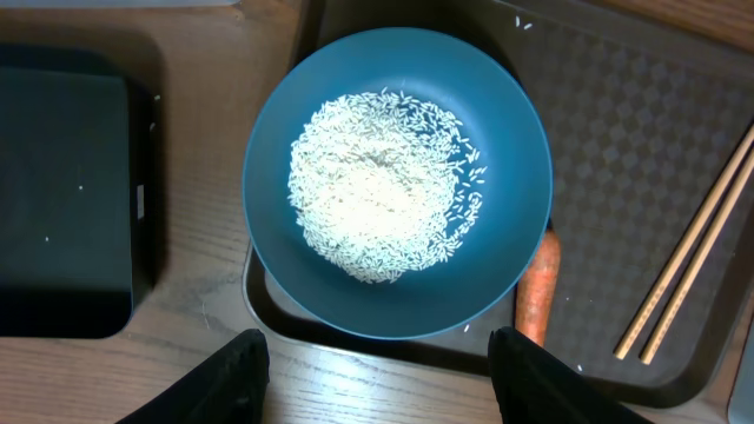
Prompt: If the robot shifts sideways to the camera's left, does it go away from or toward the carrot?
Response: away from

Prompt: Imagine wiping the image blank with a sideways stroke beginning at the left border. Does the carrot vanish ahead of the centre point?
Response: no

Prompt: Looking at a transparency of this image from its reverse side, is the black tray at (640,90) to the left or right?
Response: left

